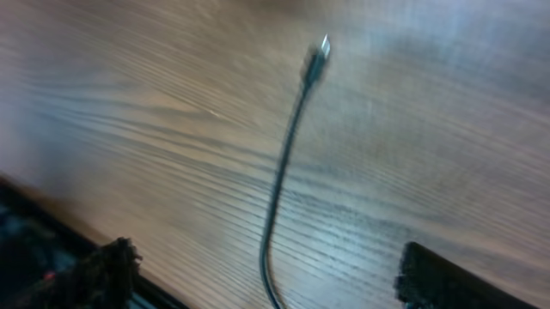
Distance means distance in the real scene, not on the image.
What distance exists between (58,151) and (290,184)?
10.72 inches

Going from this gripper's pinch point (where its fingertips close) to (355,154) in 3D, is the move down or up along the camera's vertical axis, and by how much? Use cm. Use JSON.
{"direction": "up", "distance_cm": 3.4}

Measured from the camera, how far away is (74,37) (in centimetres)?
25.4

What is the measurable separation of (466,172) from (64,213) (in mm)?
408

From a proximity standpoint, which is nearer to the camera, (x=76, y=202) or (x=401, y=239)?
(x=401, y=239)

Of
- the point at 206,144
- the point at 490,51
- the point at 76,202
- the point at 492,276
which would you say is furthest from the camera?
the point at 76,202

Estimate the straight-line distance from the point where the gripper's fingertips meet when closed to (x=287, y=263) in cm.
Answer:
14.0

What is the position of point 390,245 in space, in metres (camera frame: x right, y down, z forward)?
(0.079, 0.062, 0.187)

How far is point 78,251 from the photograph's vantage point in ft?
1.03

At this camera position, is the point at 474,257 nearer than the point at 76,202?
Yes

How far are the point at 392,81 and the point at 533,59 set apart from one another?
0.06 meters

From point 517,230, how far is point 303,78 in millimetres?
152

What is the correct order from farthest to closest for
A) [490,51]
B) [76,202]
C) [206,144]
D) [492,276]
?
[76,202]
[206,144]
[492,276]
[490,51]

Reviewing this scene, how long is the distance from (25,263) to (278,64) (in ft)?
1.11

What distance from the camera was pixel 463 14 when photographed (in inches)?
5.57

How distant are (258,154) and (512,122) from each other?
152mm

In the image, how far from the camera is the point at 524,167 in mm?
148

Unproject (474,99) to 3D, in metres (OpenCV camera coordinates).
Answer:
(0.109, -0.029, 0.149)

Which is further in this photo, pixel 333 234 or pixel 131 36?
pixel 131 36

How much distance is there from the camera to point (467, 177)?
0.16m

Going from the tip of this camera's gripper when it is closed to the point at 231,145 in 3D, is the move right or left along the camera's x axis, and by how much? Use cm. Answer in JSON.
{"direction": "left", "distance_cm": 3.1}

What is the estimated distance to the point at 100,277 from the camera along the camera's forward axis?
0.239ft

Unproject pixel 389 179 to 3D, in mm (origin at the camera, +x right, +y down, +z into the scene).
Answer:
(74, 17, 176)

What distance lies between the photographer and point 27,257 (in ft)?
0.98

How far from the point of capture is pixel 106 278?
0.07 meters

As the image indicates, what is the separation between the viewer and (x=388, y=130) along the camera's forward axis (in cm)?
17.0

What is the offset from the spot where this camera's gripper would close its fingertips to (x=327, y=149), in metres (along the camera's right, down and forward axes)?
(0.037, -0.037, 0.092)
